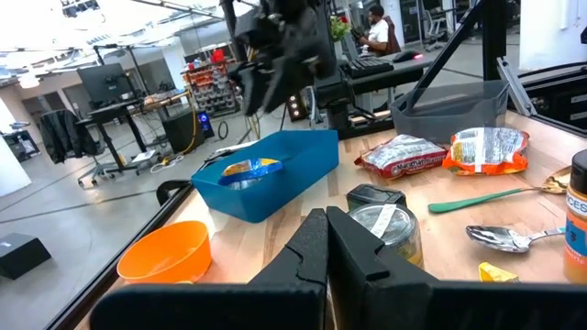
Reading the photo right to left like a line of Arabic text, do you come to the orange bowl at (174,250) before or after the photo's centre?
[a] after
[b] before

a

Suppose a toy car drives from the orange bowl at (174,250) straight to the photo's right side. Does it have to cross the middle of the photo?
[a] yes
[b] no

a

